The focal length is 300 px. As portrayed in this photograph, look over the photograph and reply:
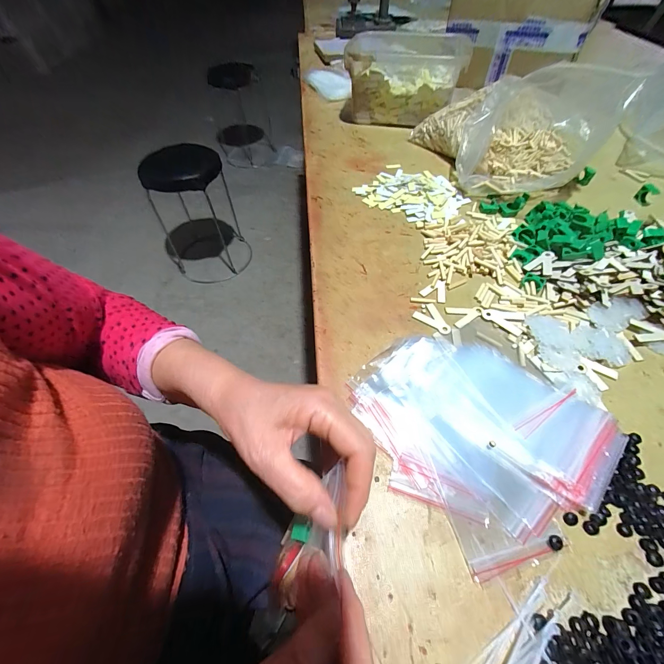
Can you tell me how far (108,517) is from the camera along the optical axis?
19.9 cm

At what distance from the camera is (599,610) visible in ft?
0.692

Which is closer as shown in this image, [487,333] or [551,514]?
[551,514]

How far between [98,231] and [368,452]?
207.4 centimetres

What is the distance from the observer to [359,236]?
1.473 feet

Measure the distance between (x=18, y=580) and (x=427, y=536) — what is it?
25.1cm

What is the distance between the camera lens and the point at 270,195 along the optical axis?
170.4 cm

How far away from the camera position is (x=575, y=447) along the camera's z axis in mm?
256

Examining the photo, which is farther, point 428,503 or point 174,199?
point 174,199

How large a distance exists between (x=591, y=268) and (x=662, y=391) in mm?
158

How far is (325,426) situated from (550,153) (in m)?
0.614

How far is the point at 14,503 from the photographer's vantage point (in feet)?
0.542

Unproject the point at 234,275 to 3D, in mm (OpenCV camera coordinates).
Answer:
(-435, -253, 1359)

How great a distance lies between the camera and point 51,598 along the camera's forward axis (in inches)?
6.57

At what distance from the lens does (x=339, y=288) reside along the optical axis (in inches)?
15.20

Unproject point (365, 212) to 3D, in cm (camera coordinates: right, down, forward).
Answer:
(5.3, -19.0, 48.2)

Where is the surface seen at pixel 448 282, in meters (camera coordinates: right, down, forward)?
(0.150, -0.063, 0.391)

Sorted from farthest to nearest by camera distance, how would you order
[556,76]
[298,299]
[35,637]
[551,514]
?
[298,299] → [556,76] → [551,514] → [35,637]

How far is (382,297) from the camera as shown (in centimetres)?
38.0

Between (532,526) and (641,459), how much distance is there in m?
0.124

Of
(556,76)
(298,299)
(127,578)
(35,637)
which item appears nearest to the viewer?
(35,637)

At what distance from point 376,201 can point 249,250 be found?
3.568 ft

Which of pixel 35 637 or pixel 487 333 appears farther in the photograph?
pixel 487 333
